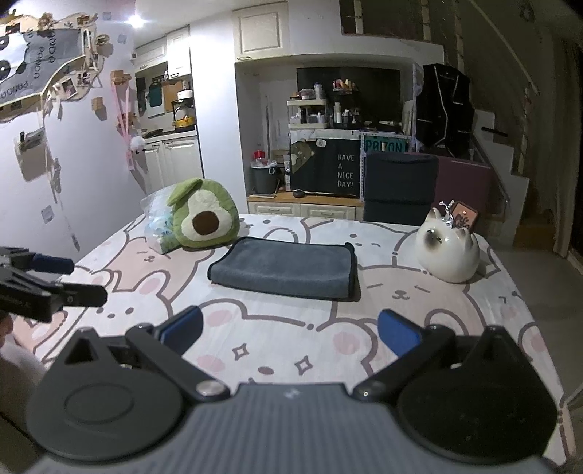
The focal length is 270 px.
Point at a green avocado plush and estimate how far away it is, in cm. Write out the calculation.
Location: (205, 213)
Edges: (173, 218), (235, 205)
Span in the image = sqrt((235 - 173)**2 + (218 - 205)**2) = 63 px
Actual span ~ 16.8 cm
Depth = focal length * actual span / span in the image = 270 * 16.8 / 63 = 72.0 cm
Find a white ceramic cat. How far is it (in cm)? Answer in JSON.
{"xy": [448, 252], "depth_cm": 49.3}
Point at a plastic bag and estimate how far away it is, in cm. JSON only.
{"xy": [160, 239], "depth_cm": 65.4}
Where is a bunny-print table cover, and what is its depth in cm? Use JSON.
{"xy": [258, 338], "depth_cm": 43.0}
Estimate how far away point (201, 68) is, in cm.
191.4
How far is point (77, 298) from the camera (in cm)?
16.0
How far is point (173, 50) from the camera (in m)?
1.877
